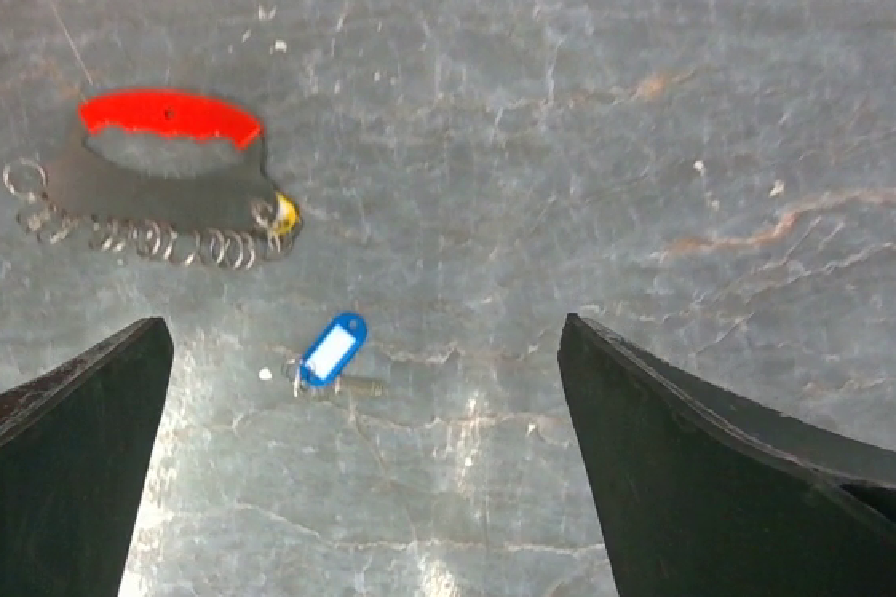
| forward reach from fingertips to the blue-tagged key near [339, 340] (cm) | 13.6 |
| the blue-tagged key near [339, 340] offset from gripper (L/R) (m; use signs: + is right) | -0.016 |
